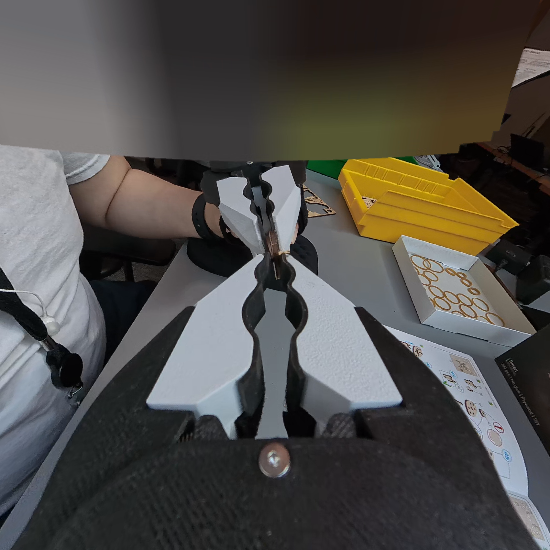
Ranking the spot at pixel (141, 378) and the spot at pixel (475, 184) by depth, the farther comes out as the spot at pixel (475, 184).
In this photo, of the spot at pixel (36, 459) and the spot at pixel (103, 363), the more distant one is the spot at pixel (103, 363).
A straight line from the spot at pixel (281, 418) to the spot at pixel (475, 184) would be 3772mm long.
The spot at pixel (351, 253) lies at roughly 455mm from the camera.
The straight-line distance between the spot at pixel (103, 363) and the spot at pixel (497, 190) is 3918mm.
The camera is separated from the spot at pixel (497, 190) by 2914mm.
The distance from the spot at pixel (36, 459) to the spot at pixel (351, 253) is 465mm.
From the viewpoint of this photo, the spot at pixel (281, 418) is 231mm away.
